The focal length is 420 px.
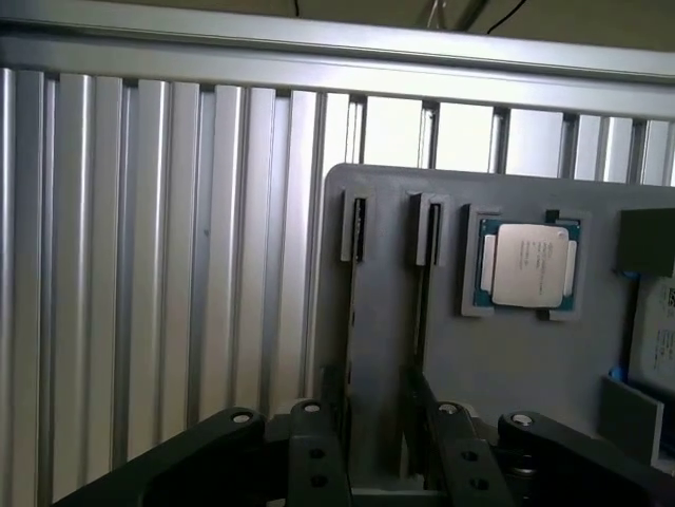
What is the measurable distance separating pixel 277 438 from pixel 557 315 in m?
0.177

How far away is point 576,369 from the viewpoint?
23.0 cm

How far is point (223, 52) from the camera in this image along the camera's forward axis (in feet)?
0.721

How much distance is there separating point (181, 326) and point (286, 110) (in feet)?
0.430

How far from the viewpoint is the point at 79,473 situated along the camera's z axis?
0.747 ft

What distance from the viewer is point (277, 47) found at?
221mm

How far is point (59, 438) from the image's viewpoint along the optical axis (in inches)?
8.92

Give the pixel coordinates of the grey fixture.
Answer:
[507,359]

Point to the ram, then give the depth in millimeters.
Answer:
(421, 307), 213 millimeters

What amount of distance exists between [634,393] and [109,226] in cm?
28.8

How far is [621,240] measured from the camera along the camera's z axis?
0.733 ft

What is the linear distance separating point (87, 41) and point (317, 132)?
0.130 meters

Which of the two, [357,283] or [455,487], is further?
[357,283]

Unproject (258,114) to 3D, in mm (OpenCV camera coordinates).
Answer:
(-42, -77, 222)

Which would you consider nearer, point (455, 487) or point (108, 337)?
point (455, 487)

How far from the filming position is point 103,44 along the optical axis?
21.6cm

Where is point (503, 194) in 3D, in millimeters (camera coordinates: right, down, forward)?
(90, -34, 222)

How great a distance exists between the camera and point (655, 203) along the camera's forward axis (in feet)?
0.745

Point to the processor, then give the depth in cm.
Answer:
(523,265), 21.1 cm

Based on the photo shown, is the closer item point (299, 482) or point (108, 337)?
point (299, 482)
